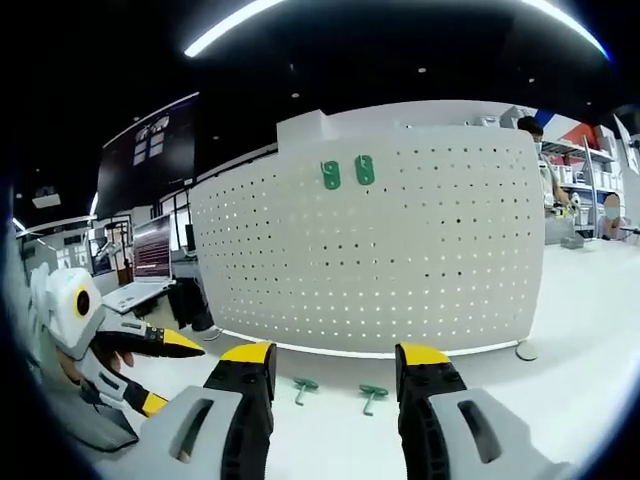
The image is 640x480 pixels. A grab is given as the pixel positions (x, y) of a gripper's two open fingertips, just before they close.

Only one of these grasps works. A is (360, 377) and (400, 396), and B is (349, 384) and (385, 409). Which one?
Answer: B

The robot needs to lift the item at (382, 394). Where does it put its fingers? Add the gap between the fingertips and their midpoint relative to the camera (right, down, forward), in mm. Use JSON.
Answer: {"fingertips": [[354, 389], [393, 396]], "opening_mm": 58, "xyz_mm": [61, 210, 244]}

